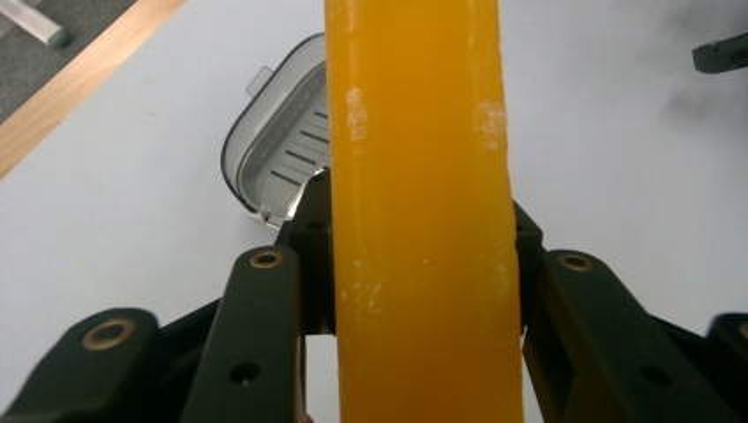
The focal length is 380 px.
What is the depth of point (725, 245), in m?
0.24
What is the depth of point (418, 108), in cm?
7.5
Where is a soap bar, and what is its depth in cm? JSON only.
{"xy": [424, 233], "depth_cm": 7.3}
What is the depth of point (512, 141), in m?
0.27
